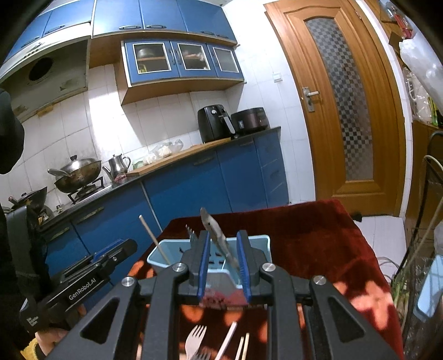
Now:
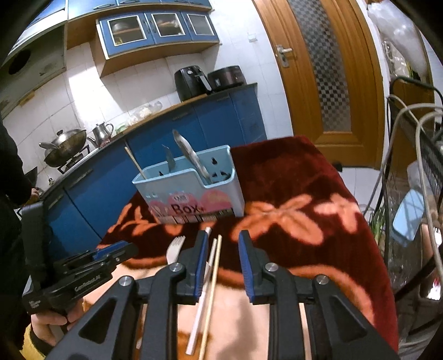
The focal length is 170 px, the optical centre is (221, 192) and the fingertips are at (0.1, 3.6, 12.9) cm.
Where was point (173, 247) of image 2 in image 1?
[192, 338]
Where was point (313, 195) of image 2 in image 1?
[348, 284]
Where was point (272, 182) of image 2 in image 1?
[306, 267]
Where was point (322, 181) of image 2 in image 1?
[359, 267]
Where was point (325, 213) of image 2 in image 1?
[359, 307]
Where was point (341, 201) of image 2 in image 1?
[377, 292]
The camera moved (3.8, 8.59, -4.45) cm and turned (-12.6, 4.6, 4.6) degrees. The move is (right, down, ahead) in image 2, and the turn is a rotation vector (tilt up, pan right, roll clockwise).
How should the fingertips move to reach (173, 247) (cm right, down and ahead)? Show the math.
In image 1: (192, 338)
Lens distortion: too large to triangulate
Depth ≈ 26.6 cm
Right of the camera ≈ -8.1 cm
Down from the camera ≈ 9.3 cm
From the fingertips = (right, down, depth) - fingertips = (-8.1, 9.3, 26.6) - (0.1, 3.6, 12.9) = (-8.2, 5.7, 13.7) cm
Would closing now pinch that exact spot? no
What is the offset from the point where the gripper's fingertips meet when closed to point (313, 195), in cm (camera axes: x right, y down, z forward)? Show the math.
In image 1: (348, 284)
Lens distortion: too large to triangulate
Depth ≈ 28.8 cm
Right of the camera ≈ 17.3 cm
Down from the camera ≈ 0.7 cm
From the fingertips = (right, down, depth) - fingertips = (17.3, 0.7, 28.8) - (0.1, 3.6, 12.9) = (17.2, -2.9, 15.9) cm
Would closing now pinch that exact spot? no
